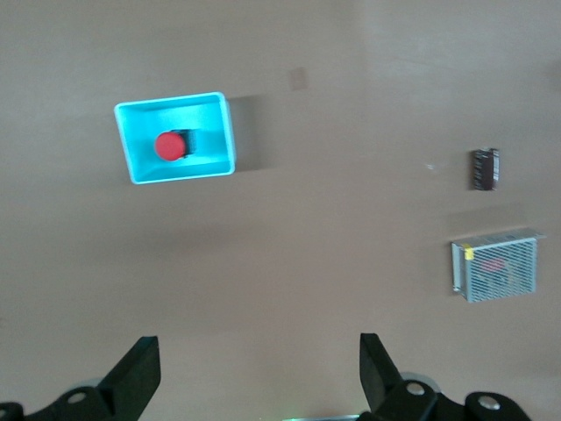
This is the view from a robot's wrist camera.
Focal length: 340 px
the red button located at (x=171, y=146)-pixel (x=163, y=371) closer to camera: The red button located at (x=171, y=146).
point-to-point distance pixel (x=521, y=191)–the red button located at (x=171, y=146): 538 mm.
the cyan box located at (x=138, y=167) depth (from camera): 484 mm.
